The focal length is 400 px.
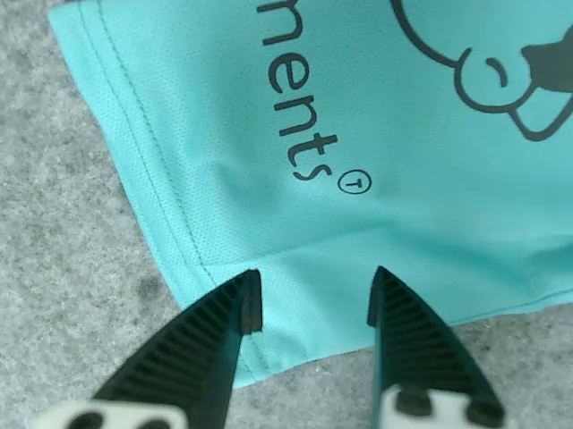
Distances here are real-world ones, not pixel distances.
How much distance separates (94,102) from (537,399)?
0.243 meters

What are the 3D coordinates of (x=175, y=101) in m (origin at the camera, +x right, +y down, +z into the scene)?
(-0.038, -0.040, 0.141)

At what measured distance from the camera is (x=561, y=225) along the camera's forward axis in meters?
0.158

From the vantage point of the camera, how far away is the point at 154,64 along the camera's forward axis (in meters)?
0.136

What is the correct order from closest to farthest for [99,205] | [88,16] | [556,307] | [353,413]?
[88,16]
[99,205]
[556,307]
[353,413]

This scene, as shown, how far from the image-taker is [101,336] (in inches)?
7.20

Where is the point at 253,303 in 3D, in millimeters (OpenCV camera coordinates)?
(-9, 26, 120)

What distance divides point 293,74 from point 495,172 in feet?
0.274

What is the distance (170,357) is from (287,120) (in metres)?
0.088

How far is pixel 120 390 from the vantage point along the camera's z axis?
83 mm

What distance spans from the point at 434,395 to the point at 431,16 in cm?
11.4

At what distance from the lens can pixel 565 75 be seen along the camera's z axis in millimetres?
140

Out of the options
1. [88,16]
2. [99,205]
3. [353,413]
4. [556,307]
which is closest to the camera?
[88,16]

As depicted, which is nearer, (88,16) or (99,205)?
(88,16)

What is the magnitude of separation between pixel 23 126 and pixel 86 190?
30mm

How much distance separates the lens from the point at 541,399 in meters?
0.204

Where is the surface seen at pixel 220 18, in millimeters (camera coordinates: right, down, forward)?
(-20, -64, 131)

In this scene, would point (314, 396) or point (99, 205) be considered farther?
point (314, 396)

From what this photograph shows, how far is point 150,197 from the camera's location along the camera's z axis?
0.508 ft

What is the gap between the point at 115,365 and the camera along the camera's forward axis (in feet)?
0.629

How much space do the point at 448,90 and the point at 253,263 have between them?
0.315 feet

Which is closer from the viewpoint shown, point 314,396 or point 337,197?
point 337,197

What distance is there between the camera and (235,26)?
131mm
